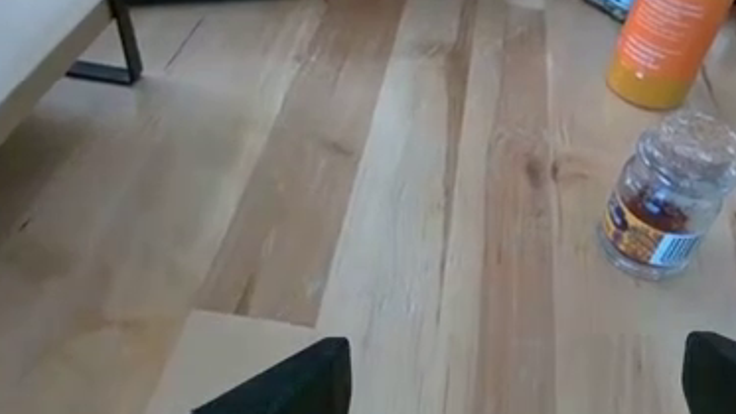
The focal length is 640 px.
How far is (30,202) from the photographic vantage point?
267 millimetres

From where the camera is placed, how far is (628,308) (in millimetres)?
240

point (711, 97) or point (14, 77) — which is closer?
point (14, 77)

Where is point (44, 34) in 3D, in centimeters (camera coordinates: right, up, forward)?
(-12.4, 6.6, 26.9)

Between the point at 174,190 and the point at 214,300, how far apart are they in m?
0.06

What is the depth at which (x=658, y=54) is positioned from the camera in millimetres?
319

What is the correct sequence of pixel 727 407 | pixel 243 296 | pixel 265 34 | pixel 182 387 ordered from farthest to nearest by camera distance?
pixel 265 34 > pixel 243 296 > pixel 182 387 > pixel 727 407

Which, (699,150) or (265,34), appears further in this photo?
(265,34)

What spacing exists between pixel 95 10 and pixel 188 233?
106 millimetres

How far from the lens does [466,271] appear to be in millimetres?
251

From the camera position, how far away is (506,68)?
35.7 cm

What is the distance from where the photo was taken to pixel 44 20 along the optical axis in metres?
0.28

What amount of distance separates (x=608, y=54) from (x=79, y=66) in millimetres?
285

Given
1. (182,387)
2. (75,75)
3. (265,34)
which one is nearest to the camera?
(182,387)

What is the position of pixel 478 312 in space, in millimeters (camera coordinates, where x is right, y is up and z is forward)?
(42, -40, 237)

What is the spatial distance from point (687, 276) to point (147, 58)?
0.28 m

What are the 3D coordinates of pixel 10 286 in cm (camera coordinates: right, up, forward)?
(-12.3, -2.8, 23.8)

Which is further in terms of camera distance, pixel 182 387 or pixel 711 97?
pixel 711 97

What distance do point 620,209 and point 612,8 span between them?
0.21m

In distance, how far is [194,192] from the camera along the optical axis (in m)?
0.28

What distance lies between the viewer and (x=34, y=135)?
0.29m

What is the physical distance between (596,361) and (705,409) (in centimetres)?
13.9

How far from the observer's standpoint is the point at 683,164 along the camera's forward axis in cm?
22.1
